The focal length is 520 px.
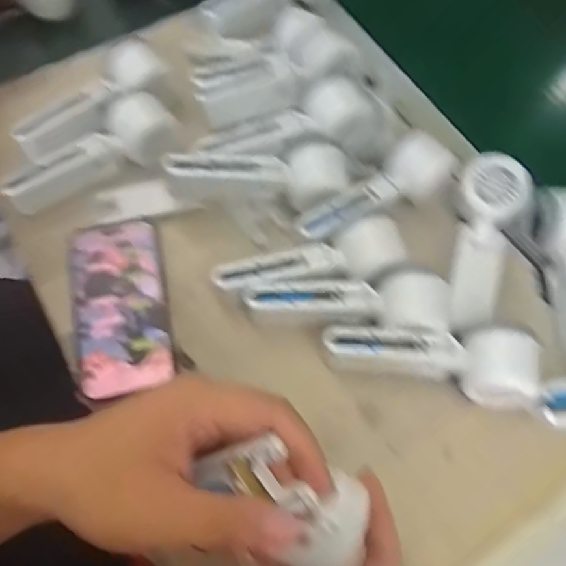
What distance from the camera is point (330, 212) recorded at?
46.4 centimetres

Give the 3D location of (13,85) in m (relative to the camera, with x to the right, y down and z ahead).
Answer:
(-0.292, -0.214, 0.563)

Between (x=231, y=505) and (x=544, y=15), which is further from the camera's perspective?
(x=544, y=15)

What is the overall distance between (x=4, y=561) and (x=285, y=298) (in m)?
0.284

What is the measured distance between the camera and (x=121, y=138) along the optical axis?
1.648 ft

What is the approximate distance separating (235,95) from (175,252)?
17.4 centimetres

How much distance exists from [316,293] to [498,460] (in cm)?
19.5

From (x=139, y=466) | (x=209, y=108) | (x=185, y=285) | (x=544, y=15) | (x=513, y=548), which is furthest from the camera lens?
(x=544, y=15)

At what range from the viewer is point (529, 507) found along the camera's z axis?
0.401 metres

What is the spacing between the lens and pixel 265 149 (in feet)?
1.579

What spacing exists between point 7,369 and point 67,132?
10.45 inches

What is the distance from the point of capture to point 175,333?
445 mm

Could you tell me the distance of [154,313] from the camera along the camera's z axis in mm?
447

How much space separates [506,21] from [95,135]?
2.428 meters

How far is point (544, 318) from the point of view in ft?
1.517

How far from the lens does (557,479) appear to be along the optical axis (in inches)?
16.01

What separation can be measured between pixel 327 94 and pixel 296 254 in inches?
6.32

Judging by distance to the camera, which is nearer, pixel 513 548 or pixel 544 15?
pixel 513 548

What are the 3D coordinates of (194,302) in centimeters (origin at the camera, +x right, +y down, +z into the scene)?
(-7.8, 1.7, 45.9)

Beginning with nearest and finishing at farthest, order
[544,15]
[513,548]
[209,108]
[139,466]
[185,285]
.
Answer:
[139,466] < [513,548] < [185,285] < [209,108] < [544,15]

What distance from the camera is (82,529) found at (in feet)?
0.776

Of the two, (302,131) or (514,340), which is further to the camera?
(302,131)

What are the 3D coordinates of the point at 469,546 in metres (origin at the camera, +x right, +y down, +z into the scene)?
(0.139, 0.196, 0.388)
